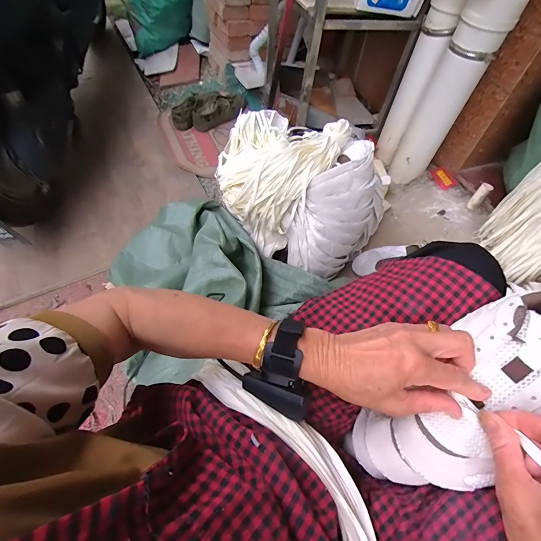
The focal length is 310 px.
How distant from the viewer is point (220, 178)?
74.6 cm

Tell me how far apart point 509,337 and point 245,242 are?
1.915ft

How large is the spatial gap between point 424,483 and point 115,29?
8.367 ft

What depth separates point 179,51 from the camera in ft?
5.16

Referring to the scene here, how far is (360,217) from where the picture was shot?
717 mm

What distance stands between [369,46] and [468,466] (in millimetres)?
1434

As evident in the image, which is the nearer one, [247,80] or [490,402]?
[490,402]

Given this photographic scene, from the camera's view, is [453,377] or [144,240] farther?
[144,240]

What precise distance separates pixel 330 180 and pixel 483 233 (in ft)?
1.55

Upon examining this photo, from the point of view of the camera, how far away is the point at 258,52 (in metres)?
1.22

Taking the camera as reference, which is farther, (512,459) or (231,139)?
(231,139)

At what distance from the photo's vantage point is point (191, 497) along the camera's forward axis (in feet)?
0.67

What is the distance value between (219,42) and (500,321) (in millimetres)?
1609

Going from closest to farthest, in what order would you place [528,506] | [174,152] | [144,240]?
[528,506]
[144,240]
[174,152]

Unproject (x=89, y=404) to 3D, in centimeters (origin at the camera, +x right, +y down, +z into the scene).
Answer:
(-14.0, 10.3, 23.6)

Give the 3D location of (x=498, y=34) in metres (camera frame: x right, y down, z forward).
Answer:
(0.514, -0.532, 0.689)

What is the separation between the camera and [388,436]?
312mm

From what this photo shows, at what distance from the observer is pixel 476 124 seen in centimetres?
87.4

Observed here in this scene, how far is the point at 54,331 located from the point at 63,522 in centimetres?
12.8

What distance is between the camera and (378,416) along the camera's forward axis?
332mm

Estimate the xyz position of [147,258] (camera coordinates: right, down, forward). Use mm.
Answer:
(-342, -32, 849)

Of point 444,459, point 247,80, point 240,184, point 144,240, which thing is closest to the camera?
point 444,459

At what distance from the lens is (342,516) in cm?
26.6
